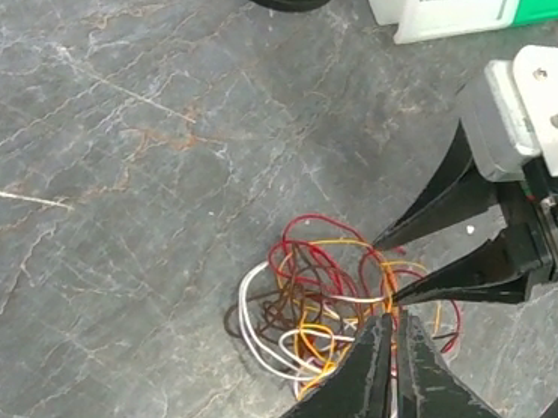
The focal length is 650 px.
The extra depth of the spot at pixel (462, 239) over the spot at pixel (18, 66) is 86 millimeters.
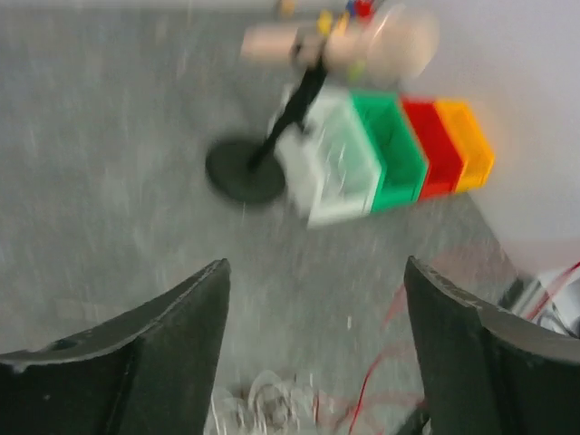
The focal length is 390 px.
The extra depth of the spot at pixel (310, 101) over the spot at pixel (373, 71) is 91 millimeters.
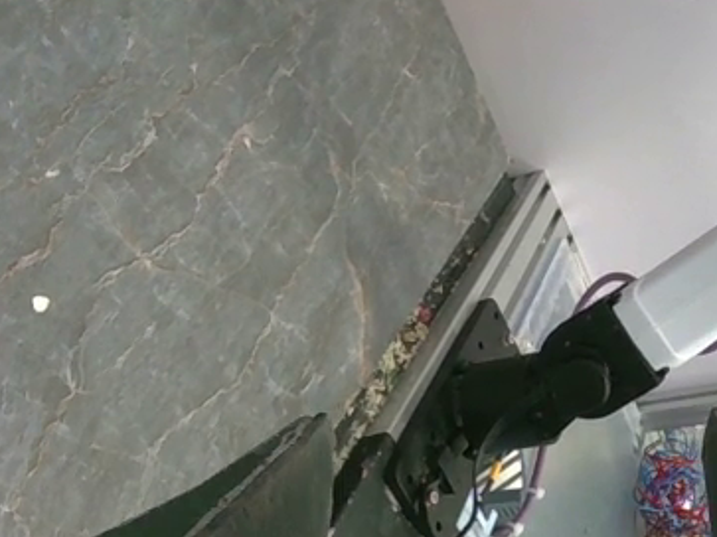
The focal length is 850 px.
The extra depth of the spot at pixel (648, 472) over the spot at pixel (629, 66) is 118 millimeters.
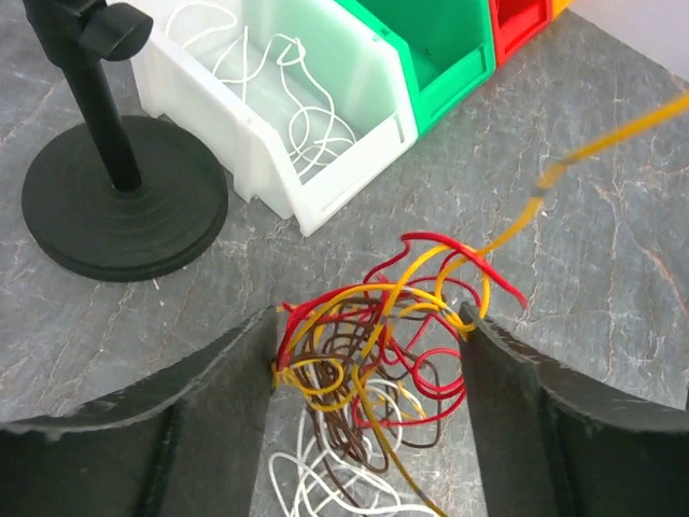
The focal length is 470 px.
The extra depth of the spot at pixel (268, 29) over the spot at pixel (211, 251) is 48 millimeters.
